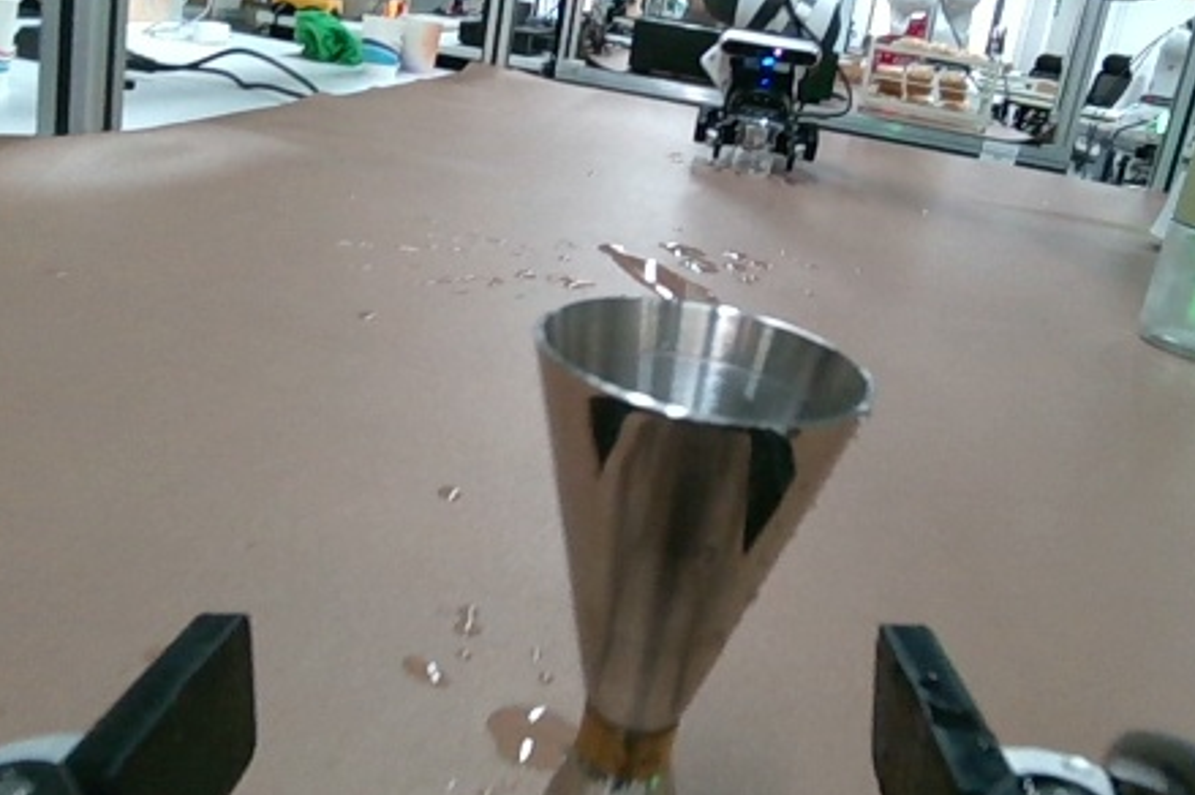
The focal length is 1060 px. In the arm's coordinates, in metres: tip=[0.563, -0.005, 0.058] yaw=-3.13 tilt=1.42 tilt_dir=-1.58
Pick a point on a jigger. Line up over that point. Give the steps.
Jigger: pixel (692, 483)
Spot straight below the gripper: (565, 674)
Gap right in the image ≈ 0.013 m
Gap up in the image ≈ -0.018 m (measured in the arm's xy plane; from this camera angle, the point appears above the landing spot)
Image right, in the arm's axes = (cos(yaw), sin(yaw)) = (cos(-3.13), sin(-3.13)) = (-1.000, -0.012)
Image up, in the arm's axes = (-sin(yaw), cos(yaw)) = (0.012, -1.000)
Move = gap right · image right + gap up · image up = 0.013 · (-1.000, -0.012) + (-0.018) · (0.012, -1.000) = (-0.013, 0.018) m
Target = tip + move = (0.563, -0.005) + (-0.013, 0.018) = (0.550, 0.013) m
Distance to move = √((-0.013)² + 0.018²) = 0.022 m
Lined up before moving (within 0.02 m)? 0.022 ≥ 0.02, so no
